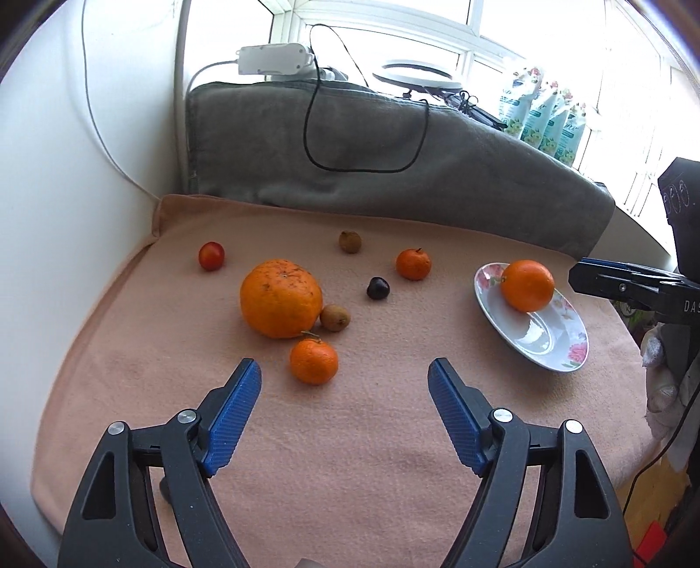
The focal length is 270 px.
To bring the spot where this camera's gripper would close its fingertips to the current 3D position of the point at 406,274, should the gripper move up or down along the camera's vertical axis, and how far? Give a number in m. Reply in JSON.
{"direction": "up", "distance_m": 0.053}

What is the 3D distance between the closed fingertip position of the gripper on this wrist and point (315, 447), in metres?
0.082

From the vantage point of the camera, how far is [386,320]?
0.861ft

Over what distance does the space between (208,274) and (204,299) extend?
0.041 metres

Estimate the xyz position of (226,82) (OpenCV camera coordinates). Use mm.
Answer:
(-170, -299, 271)

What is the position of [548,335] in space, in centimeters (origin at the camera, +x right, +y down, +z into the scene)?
(25.6, 5.7, 26.6)

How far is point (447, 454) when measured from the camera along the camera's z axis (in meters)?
0.162

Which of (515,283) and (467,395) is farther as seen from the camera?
(515,283)

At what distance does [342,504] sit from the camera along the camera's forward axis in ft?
0.433

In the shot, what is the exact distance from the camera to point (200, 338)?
0.212 metres

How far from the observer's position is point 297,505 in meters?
0.128

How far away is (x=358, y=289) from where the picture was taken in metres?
0.292

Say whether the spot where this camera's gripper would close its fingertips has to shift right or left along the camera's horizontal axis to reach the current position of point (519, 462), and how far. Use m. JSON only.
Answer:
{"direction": "right", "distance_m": 0.046}

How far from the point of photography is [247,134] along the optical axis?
0.309 m

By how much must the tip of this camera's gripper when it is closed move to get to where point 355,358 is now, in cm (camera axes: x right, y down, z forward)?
(0.9, 2.4, 9.6)

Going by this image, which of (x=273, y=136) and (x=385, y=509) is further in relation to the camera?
(x=273, y=136)

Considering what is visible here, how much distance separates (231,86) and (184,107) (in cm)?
7.6

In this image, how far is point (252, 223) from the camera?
13.99 inches

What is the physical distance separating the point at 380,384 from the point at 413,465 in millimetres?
73

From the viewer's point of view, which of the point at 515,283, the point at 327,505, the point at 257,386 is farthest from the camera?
the point at 515,283

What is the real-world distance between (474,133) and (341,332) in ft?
1.058

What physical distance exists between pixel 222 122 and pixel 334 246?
0.792 feet

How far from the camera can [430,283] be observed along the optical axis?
0.314m

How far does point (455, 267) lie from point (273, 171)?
29.0cm

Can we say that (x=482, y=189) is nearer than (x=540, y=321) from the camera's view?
No

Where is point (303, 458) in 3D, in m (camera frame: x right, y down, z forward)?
(-0.028, 0.113, 0.155)

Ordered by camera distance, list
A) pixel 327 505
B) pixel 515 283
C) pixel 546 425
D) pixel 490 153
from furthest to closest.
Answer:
pixel 490 153
pixel 515 283
pixel 546 425
pixel 327 505
